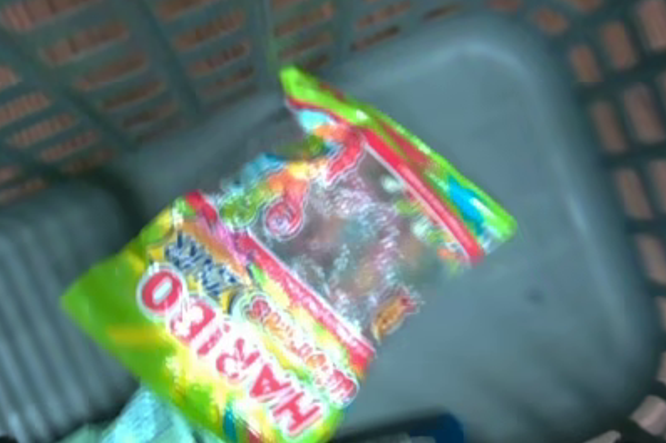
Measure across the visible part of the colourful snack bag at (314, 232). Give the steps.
Actual span ≈ 17.0 cm
Edges: (171, 401), (401, 131)
Span in pixels = √((401 - 171)² + (401 - 131)²) = 355 px
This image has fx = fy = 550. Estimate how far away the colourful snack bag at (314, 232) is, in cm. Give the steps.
Depth = focal length × actual span / span in pixels = 550 × 17.0 / 355 = 26.3 cm
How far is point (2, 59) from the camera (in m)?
0.15
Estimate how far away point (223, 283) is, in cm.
25.5
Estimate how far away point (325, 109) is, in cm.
25.8
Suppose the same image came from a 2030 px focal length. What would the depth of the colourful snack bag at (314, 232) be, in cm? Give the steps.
Depth = focal length × actual span / span in pixels = 2030 × 17.0 / 355 = 97.2 cm
